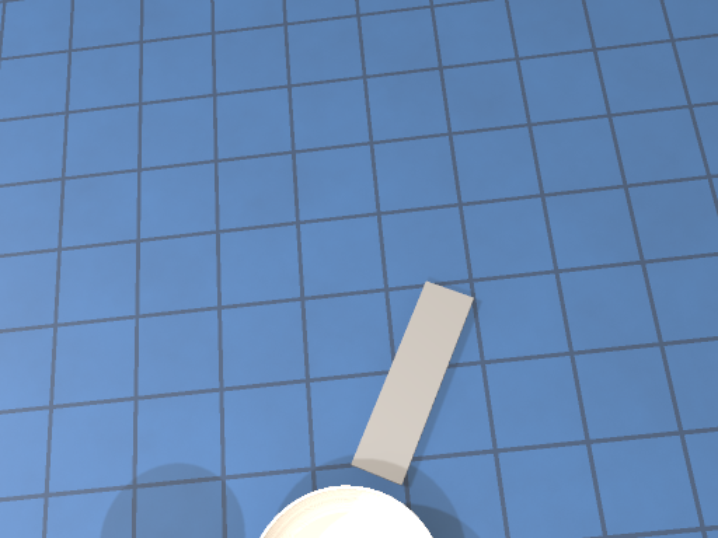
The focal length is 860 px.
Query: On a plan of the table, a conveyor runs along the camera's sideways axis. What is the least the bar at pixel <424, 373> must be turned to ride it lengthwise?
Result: 67 deg
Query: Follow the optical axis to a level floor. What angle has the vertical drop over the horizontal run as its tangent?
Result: 68 deg
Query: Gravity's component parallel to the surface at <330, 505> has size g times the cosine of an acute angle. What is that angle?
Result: 41 deg
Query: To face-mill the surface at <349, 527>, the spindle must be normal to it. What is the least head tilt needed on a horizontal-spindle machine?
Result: 90 deg
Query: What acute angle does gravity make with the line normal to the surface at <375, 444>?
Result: 0 deg
